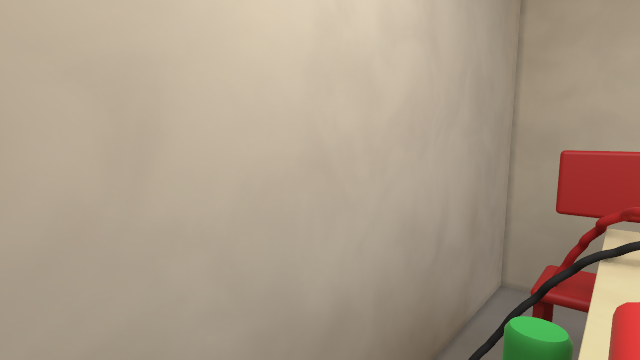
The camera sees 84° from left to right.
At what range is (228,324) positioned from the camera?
0.778 meters

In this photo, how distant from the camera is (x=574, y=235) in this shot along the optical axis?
2371 millimetres

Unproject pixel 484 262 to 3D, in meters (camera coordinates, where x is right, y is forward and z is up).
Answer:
(1.054, 2.298, -0.528)

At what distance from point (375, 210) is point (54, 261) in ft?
2.944

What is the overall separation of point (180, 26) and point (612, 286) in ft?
3.300

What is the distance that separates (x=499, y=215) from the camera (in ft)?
8.190

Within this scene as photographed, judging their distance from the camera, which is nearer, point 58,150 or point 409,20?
point 58,150

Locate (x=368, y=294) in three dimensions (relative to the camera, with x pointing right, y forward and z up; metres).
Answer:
(0.165, 1.221, -0.390)

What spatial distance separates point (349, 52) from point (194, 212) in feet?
2.093

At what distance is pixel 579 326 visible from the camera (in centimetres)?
208.6

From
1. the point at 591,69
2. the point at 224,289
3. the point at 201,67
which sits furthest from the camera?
the point at 591,69

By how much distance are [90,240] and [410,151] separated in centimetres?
109.9

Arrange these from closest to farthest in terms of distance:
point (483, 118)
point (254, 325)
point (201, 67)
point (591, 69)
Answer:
point (201, 67) < point (254, 325) < point (483, 118) < point (591, 69)

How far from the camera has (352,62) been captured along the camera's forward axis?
1048mm

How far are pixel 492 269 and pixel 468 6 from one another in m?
1.695

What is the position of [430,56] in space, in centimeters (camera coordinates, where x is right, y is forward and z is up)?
(44.6, 144.7, 49.8)

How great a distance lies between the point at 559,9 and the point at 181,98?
8.736ft

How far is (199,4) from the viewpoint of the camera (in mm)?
669

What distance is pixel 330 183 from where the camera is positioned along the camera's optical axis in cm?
101.3

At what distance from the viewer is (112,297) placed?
592 millimetres

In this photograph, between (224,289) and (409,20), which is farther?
(409,20)

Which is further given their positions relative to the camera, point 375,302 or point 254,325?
point 375,302

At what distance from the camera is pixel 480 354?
103.7cm
